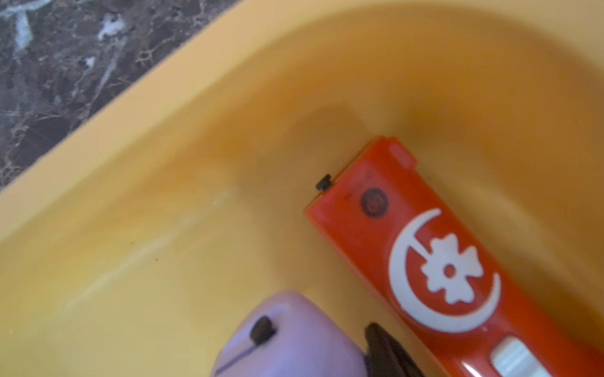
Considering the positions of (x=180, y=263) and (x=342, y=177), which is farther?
(x=180, y=263)

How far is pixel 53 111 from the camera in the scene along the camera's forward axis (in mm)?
131

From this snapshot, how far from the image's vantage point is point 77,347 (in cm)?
13.6

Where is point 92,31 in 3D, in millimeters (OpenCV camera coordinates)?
(-86, -60, 123)

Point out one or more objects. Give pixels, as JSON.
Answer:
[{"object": "lilac flashlight", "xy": [284, 371]}, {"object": "yellow-orange tray", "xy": [185, 164]}, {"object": "red flashlight", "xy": [458, 276]}]

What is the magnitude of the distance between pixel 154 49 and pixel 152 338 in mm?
109

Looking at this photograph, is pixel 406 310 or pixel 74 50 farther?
pixel 74 50

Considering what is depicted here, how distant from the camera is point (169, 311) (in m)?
0.132

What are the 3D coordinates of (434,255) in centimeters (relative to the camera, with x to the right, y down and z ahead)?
(4.0, 1.8, 10.1)

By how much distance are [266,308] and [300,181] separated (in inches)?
1.73

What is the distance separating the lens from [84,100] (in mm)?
129

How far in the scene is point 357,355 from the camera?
87 mm

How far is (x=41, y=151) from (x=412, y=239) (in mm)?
153

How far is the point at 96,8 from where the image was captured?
0.121 meters

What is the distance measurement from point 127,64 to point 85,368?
11.8 cm

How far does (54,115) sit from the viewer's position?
0.432ft

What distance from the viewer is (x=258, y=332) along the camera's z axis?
0.288 feet

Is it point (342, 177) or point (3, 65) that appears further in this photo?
point (3, 65)
